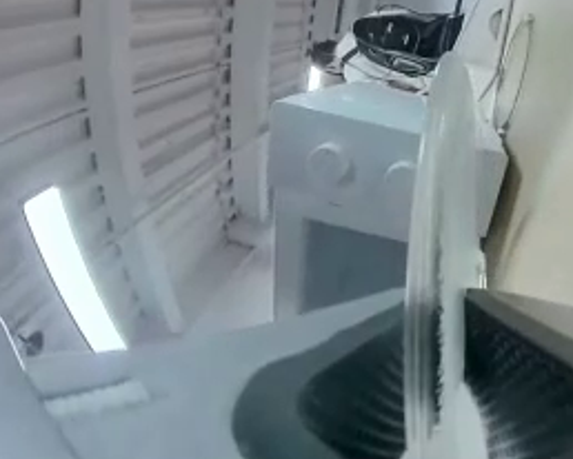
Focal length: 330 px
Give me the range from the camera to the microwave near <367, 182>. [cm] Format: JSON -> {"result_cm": 29.1}
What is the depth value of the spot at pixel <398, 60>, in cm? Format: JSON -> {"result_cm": 122.8}
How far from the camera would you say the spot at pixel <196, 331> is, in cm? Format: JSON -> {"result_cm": 331.5}
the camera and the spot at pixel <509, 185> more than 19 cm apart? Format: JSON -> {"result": true}
